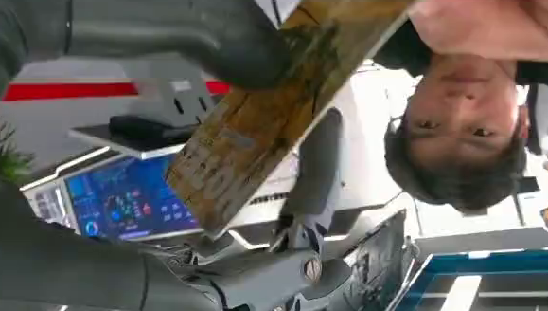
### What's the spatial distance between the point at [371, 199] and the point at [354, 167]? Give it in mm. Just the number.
477

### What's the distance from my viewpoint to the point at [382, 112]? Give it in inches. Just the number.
202.5

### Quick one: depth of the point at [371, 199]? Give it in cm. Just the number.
527.6

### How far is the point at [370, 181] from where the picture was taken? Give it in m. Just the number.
5.242

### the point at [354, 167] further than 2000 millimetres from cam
Yes

